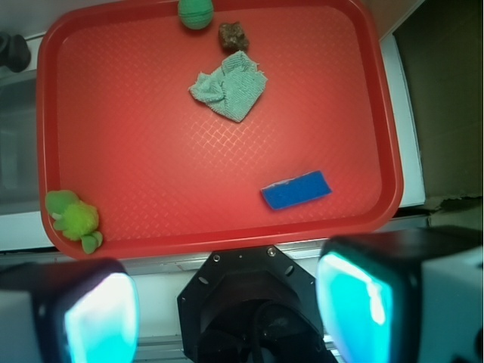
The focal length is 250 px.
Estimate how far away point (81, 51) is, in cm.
28.2
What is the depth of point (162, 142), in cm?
28.0
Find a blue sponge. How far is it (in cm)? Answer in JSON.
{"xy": [296, 190], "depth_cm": 25.9}
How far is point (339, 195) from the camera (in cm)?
28.7
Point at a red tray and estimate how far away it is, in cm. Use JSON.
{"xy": [137, 137], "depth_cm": 27.9}
